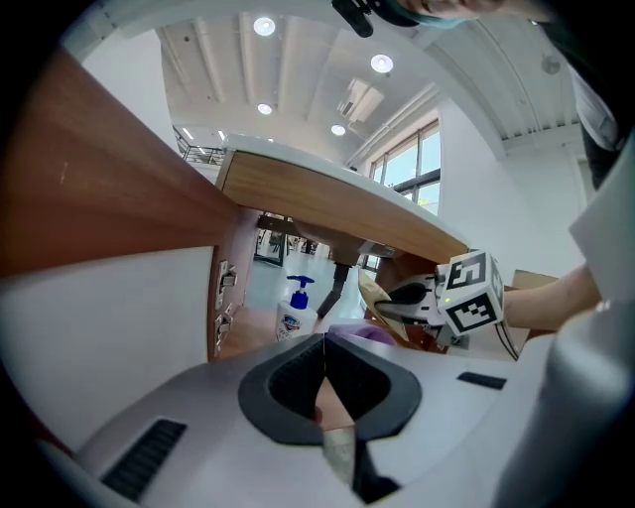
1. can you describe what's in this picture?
a fisheye view from a gripper looking into an open wooden cabinet with a blue-topped pump bottle inside, while a hand-held device with a marker cube reaches in from the right.
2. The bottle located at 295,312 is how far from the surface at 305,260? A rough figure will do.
Approximately 3200 mm.
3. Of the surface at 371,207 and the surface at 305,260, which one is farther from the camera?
The surface at 305,260.
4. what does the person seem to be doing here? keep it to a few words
handling items in a cabinet with grippers
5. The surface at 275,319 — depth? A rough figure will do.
Approximately 407 mm.
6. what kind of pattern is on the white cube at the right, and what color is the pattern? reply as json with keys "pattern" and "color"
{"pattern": "square fiducial marker", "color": "black"}
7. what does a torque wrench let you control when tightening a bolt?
how much torque is applied
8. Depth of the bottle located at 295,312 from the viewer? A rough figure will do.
Approximately 243 mm.
